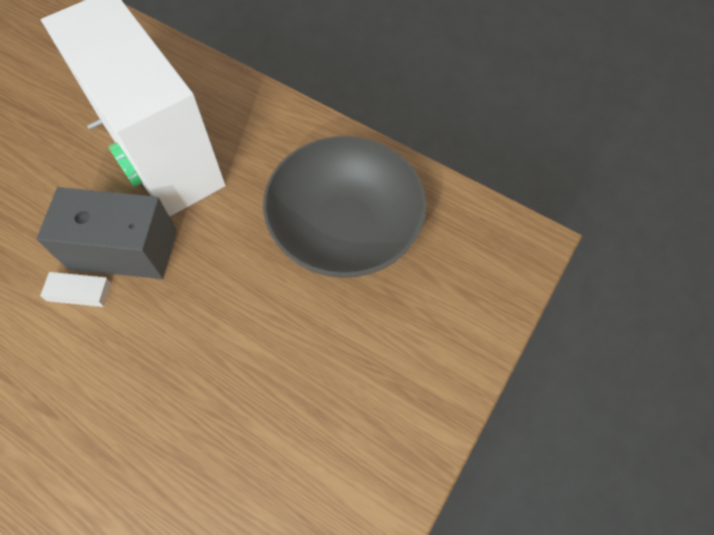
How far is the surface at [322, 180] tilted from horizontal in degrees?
33
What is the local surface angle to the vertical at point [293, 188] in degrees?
45
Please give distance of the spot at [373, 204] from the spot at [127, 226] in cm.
25
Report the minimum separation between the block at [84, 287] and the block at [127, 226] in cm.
1
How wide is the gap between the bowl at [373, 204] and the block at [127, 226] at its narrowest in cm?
10
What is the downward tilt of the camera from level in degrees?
65
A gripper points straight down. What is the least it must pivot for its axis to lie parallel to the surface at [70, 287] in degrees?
90
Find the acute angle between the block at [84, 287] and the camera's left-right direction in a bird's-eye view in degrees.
6
